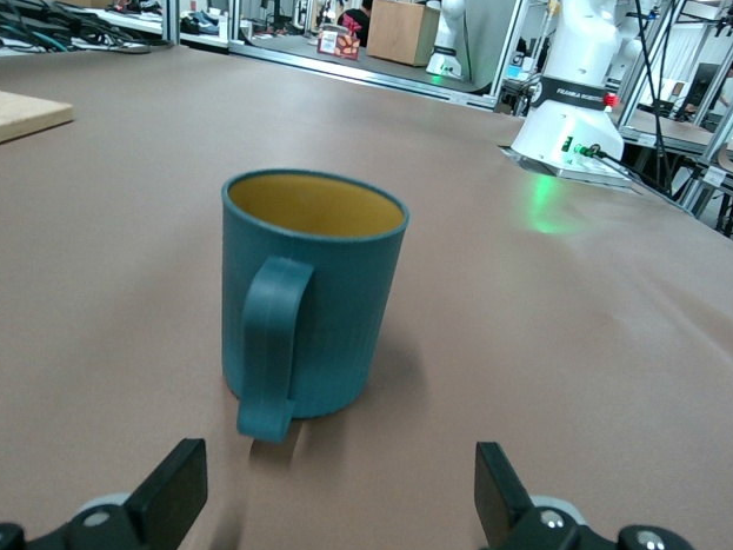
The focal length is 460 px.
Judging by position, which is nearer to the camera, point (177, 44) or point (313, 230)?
point (313, 230)

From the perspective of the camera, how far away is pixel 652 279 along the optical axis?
1.482ft

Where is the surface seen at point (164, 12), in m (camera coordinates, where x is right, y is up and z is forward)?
(-0.593, 0.769, 1.334)

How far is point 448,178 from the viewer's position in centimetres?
64.5

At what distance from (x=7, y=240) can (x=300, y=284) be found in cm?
25.3

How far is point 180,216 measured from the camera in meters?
0.378

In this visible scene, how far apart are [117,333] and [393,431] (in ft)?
0.502

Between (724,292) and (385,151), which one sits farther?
(385,151)

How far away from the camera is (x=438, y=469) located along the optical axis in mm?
203

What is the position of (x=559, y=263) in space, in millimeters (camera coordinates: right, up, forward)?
(190, 12, 446)

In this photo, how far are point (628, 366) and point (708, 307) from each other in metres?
0.186

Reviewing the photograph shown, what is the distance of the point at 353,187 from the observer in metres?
0.232

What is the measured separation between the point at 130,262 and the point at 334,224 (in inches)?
6.15

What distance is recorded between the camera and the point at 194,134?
60.0 cm

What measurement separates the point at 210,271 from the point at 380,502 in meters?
0.195

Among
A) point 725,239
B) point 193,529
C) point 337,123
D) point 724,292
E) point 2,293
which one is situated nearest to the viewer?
point 193,529

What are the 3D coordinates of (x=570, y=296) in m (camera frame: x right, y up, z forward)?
(0.173, -0.018, 0.383)

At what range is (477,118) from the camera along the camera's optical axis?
127.5cm

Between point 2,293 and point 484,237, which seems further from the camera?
point 484,237

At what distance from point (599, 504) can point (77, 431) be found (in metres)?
0.227

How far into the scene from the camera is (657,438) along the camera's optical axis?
24.6cm

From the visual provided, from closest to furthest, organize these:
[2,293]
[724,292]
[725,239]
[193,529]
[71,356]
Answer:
[193,529] < [71,356] < [2,293] < [724,292] < [725,239]

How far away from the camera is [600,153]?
80.7 cm
